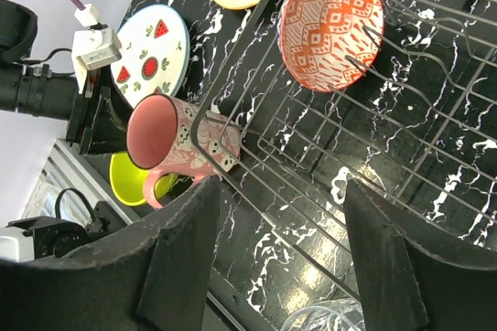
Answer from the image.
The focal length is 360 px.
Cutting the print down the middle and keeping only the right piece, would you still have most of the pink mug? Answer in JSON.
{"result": "no"}
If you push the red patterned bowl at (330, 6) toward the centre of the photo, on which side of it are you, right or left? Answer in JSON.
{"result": "right"}
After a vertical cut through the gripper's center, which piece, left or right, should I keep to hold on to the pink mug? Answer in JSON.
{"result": "left"}
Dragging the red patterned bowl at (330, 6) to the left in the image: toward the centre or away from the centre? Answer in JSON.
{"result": "toward the centre"}
